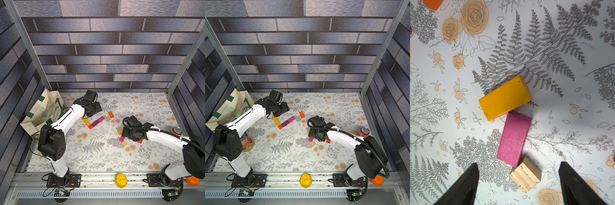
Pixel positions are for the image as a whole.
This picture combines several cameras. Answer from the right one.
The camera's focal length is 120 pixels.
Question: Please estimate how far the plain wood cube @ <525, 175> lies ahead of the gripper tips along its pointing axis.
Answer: 0.026 m.

